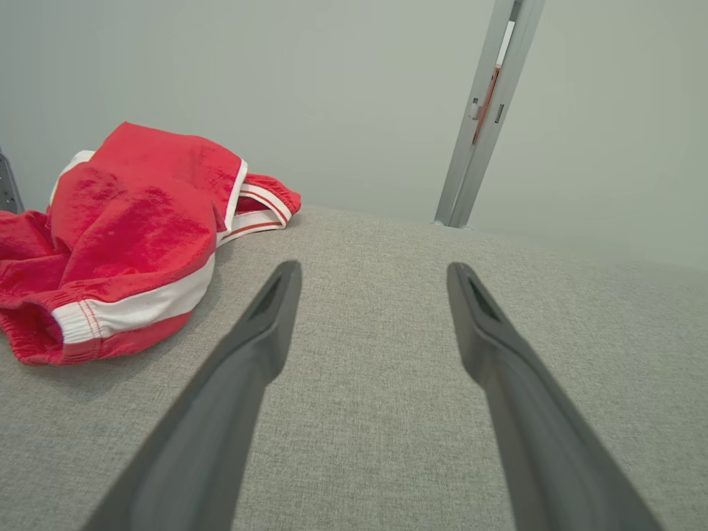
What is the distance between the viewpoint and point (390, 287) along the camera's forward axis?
32.9 centimetres

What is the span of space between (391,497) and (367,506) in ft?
0.044

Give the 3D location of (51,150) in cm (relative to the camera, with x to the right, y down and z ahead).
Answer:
(-65.1, -24.8, 76.1)

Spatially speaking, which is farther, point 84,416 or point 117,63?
point 117,63

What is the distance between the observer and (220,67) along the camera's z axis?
2.141ft

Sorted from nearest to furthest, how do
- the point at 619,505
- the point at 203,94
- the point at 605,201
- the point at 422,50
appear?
the point at 619,505, the point at 422,50, the point at 203,94, the point at 605,201

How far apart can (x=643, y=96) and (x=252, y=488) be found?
85.6 cm

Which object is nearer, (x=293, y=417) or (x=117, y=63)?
(x=293, y=417)

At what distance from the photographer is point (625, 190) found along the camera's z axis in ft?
2.385

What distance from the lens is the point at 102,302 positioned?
0.204m

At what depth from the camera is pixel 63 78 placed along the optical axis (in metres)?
0.680

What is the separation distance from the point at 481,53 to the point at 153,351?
2.219 feet

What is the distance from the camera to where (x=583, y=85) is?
0.628 meters

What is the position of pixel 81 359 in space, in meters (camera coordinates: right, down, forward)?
(-0.148, 0.051, 0.196)

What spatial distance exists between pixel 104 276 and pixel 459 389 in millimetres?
252

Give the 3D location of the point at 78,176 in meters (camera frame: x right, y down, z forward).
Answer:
(-0.193, -0.062, 0.249)

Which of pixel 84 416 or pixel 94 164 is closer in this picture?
pixel 84 416

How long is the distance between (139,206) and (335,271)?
16.6 cm

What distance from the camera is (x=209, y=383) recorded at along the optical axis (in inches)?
2.61

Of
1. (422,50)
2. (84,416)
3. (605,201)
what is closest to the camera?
(84,416)

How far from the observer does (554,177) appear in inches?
28.53

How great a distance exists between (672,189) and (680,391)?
2.170 ft

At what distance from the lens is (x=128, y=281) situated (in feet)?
0.705
